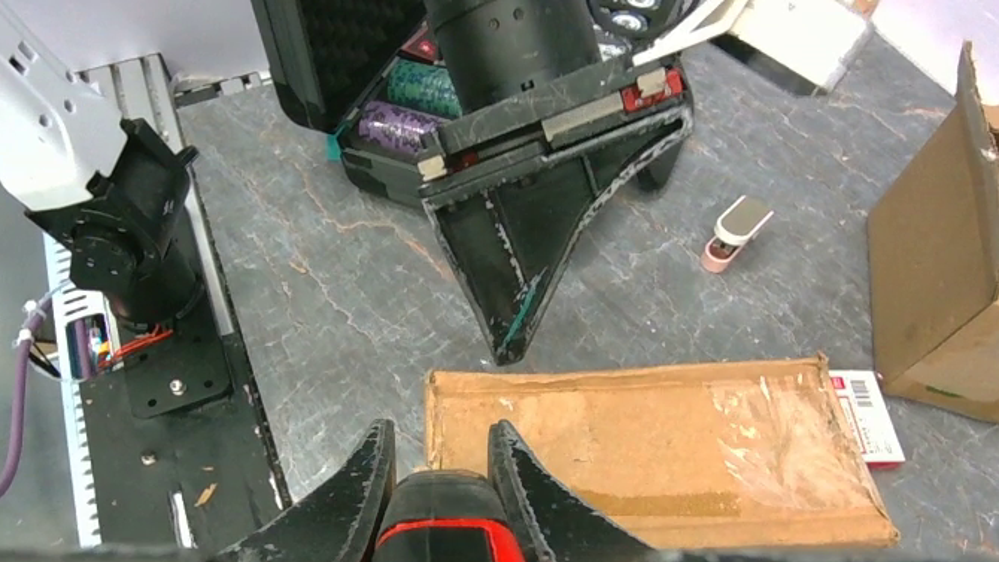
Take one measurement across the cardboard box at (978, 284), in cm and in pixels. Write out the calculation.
Actual size: about 21.3 cm
Opposite edges: (978, 96), (978, 418)
Apparent size = 418 - 96 = 322 px
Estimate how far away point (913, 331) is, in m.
0.431
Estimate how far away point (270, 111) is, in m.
0.614
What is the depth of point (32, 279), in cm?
51.8
